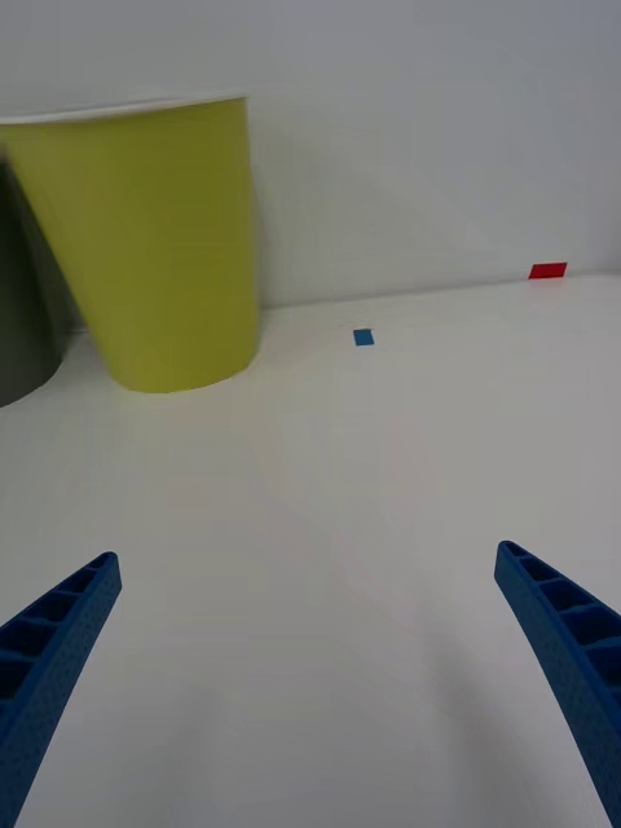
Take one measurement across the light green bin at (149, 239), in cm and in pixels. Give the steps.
Actual size ~ 23.3 cm
Opposite edges: (121, 108), (150, 393)
Size in the image = sqrt((150 - 121)**2 + (393 - 108)**2) = 286 px
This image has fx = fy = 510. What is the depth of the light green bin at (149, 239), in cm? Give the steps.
Depth = focal length * actual size / size in the image = 510 * 23.3 / 286 = 41.5 cm
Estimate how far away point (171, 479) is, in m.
0.37
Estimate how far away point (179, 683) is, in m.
0.24
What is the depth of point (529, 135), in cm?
53.7
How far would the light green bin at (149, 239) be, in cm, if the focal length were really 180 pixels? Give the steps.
Depth = focal length * actual size / size in the image = 180 * 23.3 / 286 = 14.7 cm
